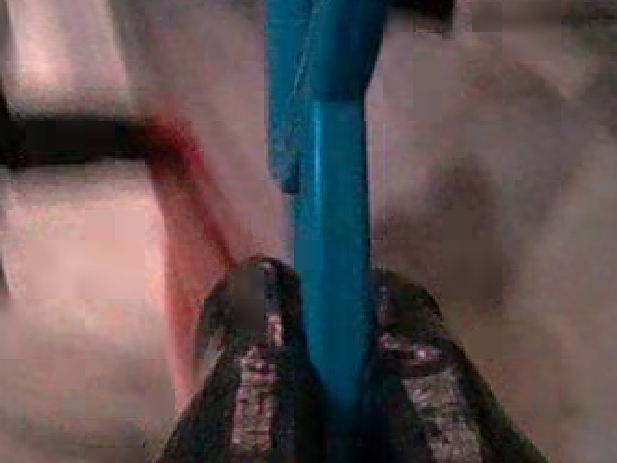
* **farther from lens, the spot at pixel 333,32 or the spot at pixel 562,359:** The spot at pixel 562,359.
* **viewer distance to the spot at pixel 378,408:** 6.8cm.
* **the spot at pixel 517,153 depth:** 100.3cm.
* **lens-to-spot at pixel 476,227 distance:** 95.5cm.
